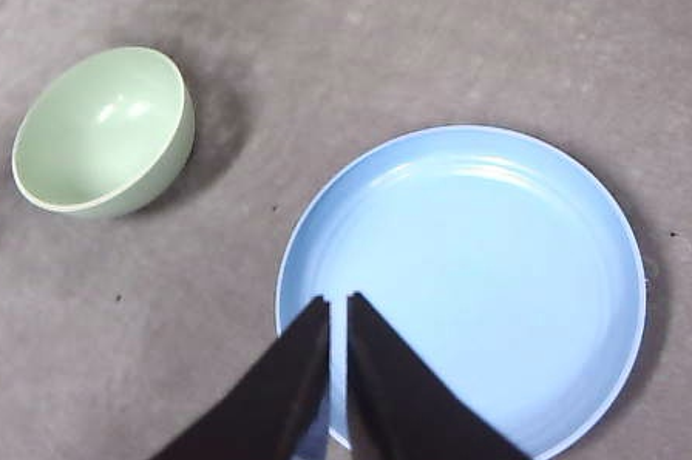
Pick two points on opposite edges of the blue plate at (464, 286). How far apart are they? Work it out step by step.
Real size: about 19.8 cm
Opposite edges: (274, 303), (645, 287)
Apparent size = sqrt((645 - 274)^2 + (303 - 287)^2) = 371 px
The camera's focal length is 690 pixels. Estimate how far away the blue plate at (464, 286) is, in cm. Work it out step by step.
Distance from the camera = focal length * real size / apparent size = 690 * 19.8 / 371 = 36.8 cm
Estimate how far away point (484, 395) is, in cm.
36.7
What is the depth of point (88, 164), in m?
0.55
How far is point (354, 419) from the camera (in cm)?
11.0
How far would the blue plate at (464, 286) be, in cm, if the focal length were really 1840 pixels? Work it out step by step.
Distance from the camera = focal length * real size / apparent size = 1840 * 19.8 / 371 = 98.2 cm
